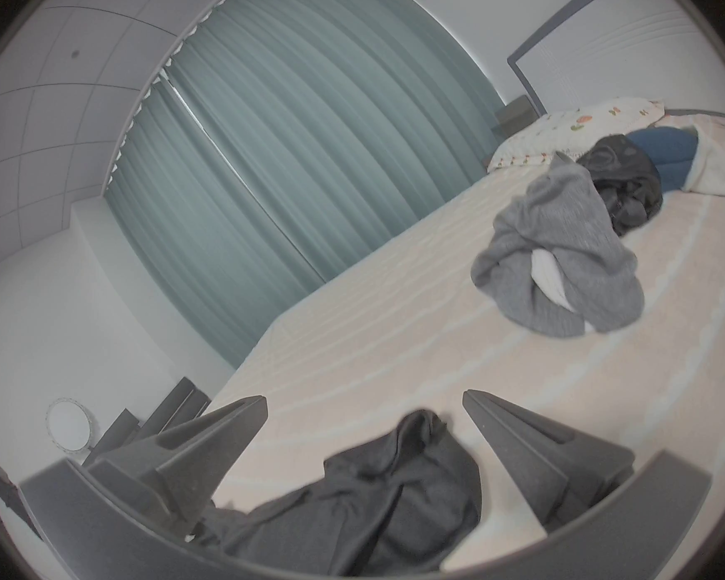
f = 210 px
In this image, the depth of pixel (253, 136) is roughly 45.3 inches.
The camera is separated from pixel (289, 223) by 54.9 inches.
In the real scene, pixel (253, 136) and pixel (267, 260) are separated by 34.7 inches, point to point.
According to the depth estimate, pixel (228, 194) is 52.5 inches from the camera.
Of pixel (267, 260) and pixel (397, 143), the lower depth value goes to pixel (397, 143).
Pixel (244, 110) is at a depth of 42.0 inches.
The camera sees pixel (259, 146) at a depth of 46.4 inches.
